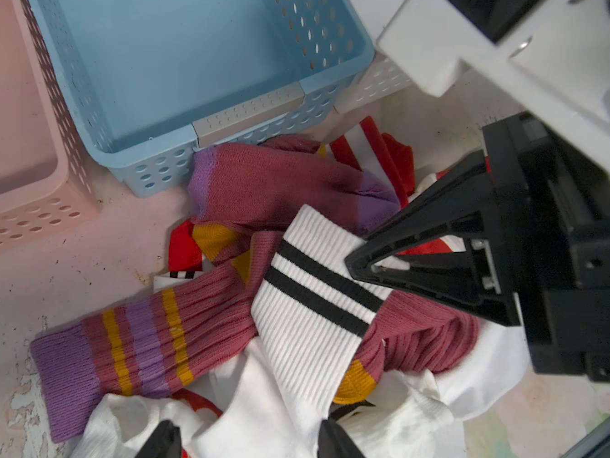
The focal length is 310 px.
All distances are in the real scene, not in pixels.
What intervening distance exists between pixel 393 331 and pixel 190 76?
0.888ft

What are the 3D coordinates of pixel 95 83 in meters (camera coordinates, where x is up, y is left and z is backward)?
(0.124, 0.190, -0.256)

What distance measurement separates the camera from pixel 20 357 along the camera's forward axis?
0.644 ft

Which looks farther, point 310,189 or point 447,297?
point 310,189

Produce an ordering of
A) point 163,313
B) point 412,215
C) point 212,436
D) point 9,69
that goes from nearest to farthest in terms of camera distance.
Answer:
point 412,215 < point 212,436 < point 163,313 < point 9,69

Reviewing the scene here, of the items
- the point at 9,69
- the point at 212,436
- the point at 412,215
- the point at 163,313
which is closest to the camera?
the point at 412,215

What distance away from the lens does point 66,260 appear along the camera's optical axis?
0.728ft

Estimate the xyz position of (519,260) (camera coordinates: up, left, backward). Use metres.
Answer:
(-0.011, -0.075, -0.125)

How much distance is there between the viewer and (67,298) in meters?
0.215

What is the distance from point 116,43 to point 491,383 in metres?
0.426

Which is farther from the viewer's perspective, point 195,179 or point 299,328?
point 195,179

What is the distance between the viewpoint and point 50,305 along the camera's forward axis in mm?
210

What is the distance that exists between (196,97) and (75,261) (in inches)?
6.86

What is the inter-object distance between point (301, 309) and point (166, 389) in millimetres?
113

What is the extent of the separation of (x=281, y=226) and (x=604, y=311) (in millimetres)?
170

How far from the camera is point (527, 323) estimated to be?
12.5 cm

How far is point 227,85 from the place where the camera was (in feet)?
0.960

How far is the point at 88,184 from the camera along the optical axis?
22.2 cm

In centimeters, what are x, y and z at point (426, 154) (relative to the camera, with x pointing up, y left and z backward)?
(6.9, -11.8, -34.0)

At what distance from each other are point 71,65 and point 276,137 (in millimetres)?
165

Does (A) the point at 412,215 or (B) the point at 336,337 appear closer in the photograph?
(A) the point at 412,215

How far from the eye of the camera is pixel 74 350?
0.201 m

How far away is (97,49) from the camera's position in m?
0.264
